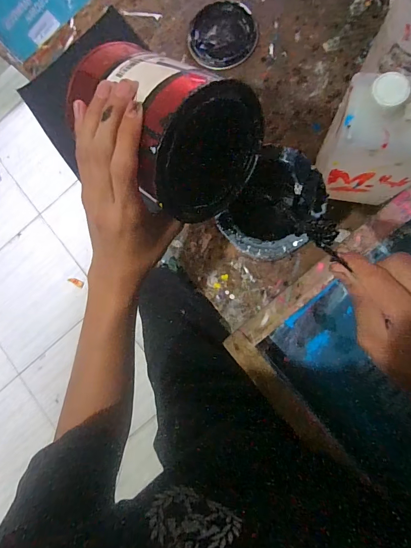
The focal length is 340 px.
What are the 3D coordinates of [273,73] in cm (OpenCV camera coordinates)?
(9.7, -28.6, 46.0)

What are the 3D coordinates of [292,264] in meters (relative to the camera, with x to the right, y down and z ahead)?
(0.118, -0.014, 0.456)

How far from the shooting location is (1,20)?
39.00 inches

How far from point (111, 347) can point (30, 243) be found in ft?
3.26

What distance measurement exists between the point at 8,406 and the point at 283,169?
1.25m

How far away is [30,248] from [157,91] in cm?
111.3

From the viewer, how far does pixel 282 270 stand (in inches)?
18.05

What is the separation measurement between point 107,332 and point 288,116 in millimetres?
370

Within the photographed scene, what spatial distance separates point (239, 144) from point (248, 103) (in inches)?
1.27

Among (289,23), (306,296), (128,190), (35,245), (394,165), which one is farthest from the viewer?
(35,245)

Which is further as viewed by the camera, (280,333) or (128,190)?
(280,333)

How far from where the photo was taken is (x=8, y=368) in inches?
46.19

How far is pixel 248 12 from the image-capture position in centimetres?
46.5

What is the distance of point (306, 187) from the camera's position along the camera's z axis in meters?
0.32

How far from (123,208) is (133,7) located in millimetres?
443

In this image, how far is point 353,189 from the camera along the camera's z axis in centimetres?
37.9

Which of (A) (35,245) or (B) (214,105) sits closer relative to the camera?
(B) (214,105)

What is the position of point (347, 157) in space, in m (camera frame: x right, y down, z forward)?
(0.130, -0.107, 0.301)

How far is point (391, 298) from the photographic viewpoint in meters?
0.23

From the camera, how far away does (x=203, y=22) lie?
1.567 ft

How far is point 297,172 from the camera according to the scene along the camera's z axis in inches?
12.74

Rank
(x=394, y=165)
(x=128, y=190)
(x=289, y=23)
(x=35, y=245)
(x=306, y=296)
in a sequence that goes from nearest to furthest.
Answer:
(x=128, y=190) < (x=394, y=165) < (x=306, y=296) < (x=289, y=23) < (x=35, y=245)
